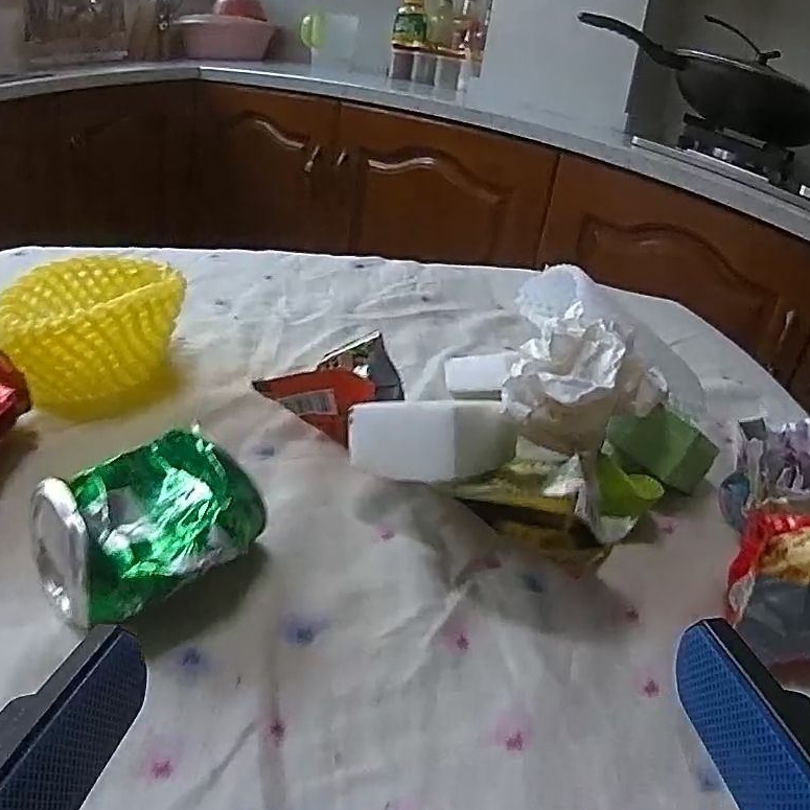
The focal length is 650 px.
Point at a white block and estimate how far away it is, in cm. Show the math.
Pixel: (429, 440)
Edges: (349, 443), (516, 443)
Size in pixels = 516 - 349 = 167 px
Real size ≈ 7.1 cm
Distance = focal length × real size / size in pixels = 650 × 7.1 / 167 = 27.6 cm
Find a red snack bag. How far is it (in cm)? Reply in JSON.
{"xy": [794, 586], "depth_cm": 21.8}
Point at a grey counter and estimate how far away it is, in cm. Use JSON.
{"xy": [439, 106], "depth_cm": 101.2}
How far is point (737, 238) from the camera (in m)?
0.820
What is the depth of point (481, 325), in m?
0.475
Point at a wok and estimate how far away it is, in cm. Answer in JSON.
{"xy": [747, 95], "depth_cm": 87.9}
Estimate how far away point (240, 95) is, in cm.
124.9
